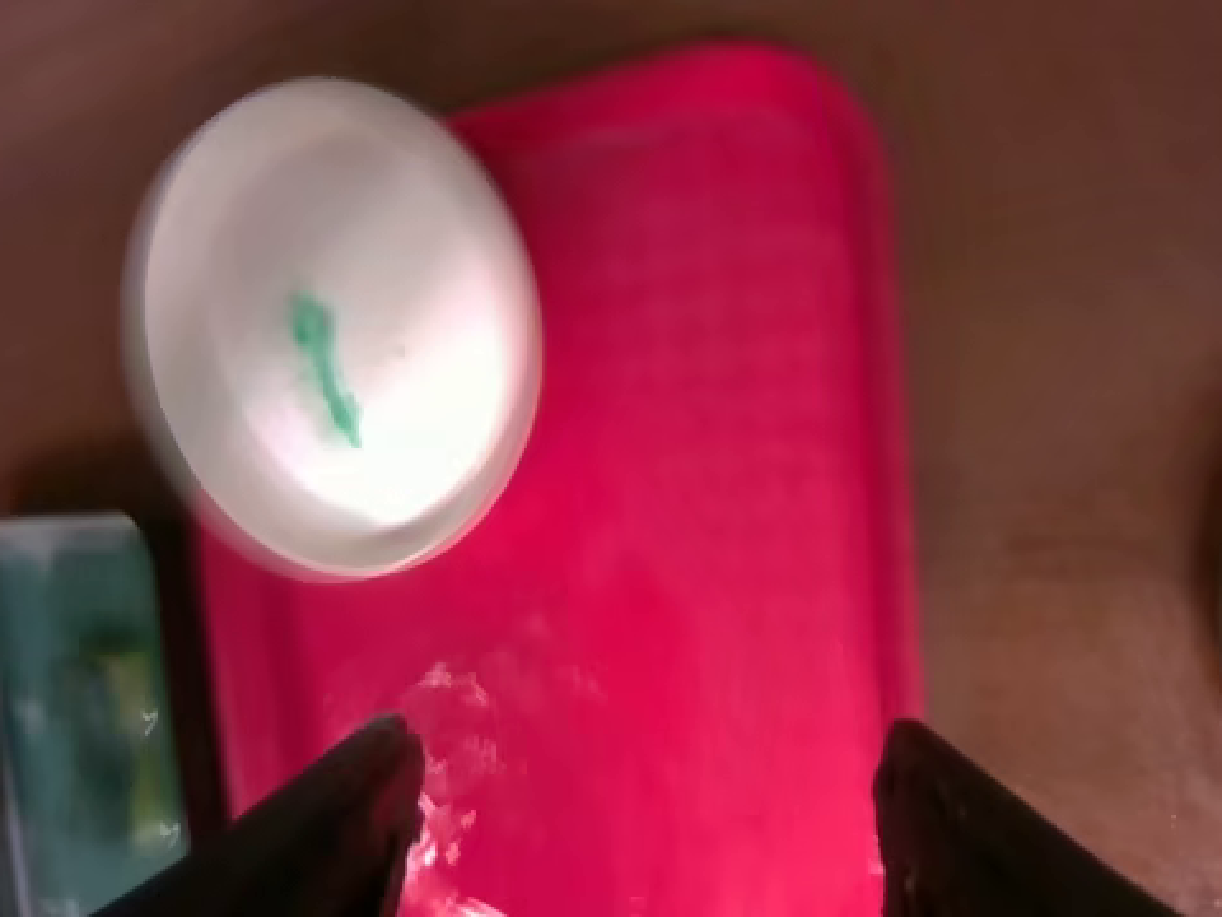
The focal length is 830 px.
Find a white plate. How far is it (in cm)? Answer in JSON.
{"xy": [329, 291], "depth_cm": 34.5}
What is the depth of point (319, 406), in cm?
35.3
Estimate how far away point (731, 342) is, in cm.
28.9
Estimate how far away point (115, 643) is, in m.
0.41
